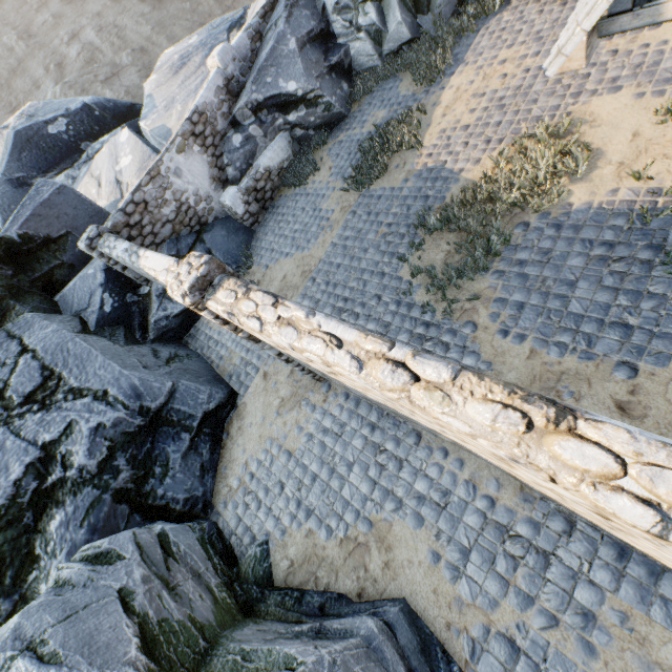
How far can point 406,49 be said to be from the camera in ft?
33.2

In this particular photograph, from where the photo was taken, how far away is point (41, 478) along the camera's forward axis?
18.7 feet

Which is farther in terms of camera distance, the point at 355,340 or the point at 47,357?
the point at 47,357

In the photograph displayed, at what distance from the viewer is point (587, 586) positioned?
3.55 m

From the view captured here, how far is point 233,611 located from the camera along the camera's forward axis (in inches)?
184

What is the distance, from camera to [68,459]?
575 centimetres

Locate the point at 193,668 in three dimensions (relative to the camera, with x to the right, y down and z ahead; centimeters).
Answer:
(-154, 359, 363)

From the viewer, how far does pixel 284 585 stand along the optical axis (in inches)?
208

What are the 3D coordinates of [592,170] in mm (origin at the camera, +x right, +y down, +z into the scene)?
(4214, -2715, 5516)

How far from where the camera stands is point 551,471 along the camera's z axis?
69.0 inches

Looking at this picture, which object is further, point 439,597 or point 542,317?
point 542,317

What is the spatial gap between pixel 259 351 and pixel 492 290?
5.16 m

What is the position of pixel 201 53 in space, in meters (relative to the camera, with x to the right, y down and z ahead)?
(-5.63, -11.80, 14.02)

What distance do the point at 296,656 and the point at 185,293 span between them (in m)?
4.13

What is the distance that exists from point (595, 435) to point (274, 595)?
5.38 metres

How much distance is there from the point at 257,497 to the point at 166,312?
5835 mm

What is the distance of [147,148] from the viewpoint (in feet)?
36.9

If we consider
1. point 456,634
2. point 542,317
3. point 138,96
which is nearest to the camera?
point 456,634

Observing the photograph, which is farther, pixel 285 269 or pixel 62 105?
pixel 62 105

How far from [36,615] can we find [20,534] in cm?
245

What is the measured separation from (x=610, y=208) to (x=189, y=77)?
15.6 m

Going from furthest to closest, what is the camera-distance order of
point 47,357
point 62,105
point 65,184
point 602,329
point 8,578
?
point 62,105 > point 65,184 > point 47,357 > point 8,578 > point 602,329

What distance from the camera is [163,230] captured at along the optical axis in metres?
9.43
